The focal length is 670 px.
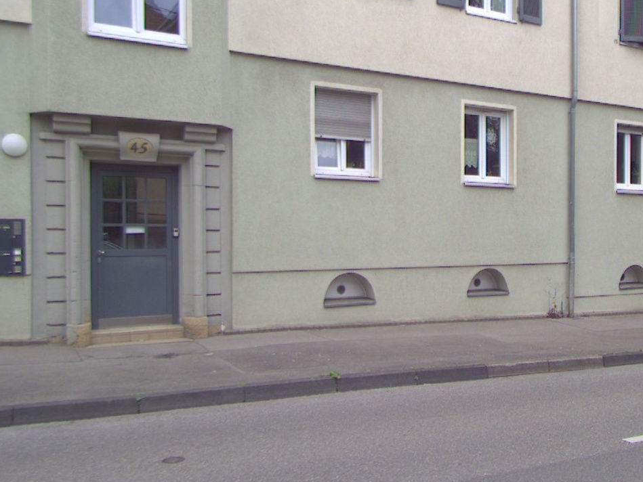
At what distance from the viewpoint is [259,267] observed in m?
10.6

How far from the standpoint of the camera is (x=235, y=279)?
34.3 ft

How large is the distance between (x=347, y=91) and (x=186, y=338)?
15.1ft

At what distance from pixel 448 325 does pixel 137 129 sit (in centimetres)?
559

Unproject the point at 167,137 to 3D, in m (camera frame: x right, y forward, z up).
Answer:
(-2.17, 10.13, 1.44)

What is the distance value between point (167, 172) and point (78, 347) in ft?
8.81

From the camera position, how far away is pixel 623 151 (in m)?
13.7

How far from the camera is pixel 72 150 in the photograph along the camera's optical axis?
9593 mm

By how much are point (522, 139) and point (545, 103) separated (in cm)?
91

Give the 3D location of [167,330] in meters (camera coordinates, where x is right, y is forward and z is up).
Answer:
(-2.17, 10.15, -1.24)

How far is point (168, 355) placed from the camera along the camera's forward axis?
869 centimetres

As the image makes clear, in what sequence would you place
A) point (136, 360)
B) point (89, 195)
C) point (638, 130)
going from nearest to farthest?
point (136, 360) < point (89, 195) < point (638, 130)

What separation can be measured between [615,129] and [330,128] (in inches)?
308

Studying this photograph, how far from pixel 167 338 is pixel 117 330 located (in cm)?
67

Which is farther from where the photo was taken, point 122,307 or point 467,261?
point 467,261

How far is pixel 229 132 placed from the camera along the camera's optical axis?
34.0ft

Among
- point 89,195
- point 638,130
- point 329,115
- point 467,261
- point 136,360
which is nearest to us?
point 136,360

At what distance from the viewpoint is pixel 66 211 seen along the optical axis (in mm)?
9517

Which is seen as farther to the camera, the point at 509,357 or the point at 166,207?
the point at 166,207

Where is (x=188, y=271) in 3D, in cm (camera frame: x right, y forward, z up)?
(-189, 1015, -43)

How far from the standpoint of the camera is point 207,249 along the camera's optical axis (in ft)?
33.8

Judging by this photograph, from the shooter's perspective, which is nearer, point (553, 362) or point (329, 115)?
point (553, 362)

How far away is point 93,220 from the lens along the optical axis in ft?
33.1
